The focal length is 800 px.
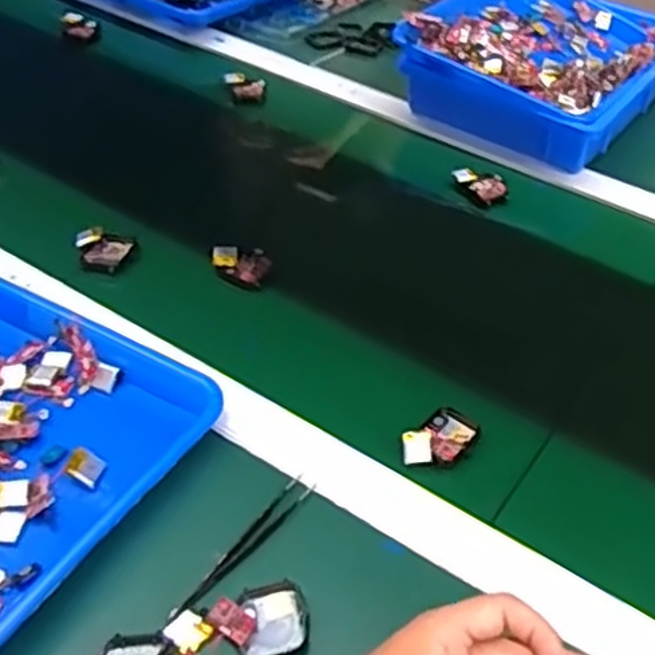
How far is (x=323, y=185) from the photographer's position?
4.311ft

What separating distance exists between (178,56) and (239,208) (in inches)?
15.69

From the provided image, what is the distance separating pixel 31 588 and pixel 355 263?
0.941 meters

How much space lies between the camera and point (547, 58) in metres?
0.877

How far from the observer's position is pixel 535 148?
79.2 centimetres

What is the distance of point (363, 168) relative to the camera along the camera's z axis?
1276 mm

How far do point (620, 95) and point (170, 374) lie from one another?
21.20 inches

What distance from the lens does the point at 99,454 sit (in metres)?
0.559

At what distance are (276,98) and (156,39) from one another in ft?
0.578

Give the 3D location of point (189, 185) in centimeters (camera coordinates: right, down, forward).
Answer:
(-21.2, -23.2, 133.6)

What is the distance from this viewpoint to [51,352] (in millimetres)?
625

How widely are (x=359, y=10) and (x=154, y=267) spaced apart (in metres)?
0.559

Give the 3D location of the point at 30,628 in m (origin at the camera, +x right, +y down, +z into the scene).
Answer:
(-0.160, 0.166, 0.497)

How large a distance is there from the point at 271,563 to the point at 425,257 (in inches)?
33.31

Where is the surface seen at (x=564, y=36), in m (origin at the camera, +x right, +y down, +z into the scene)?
(0.285, -0.351, 0.914)

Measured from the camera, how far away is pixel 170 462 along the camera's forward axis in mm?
532

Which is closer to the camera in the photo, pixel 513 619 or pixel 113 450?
pixel 513 619

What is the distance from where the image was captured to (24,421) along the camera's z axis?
0.577 m

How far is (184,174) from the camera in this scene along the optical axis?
1.311 metres
